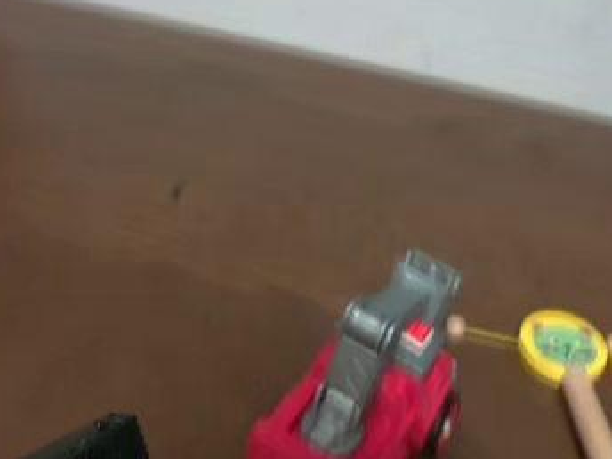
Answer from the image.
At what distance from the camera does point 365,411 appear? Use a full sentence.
Relative to the camera, point 365,411 sits at a depth of 20.9 cm.
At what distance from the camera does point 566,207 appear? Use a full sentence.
Relative to the camera, point 566,207 sits at a depth of 42.4 cm.
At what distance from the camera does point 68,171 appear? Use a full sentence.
Relative to the camera, point 68,171 sits at a depth of 42.5 cm.
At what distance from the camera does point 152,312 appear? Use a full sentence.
Relative to the camera, point 152,312 sits at a depth of 32.7 cm.
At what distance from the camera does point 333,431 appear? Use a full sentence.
Relative to the camera, point 333,431 sits at a depth of 20.9 cm.
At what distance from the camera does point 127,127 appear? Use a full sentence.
Relative to the camera, point 127,127 sits at a depth of 47.7 cm.
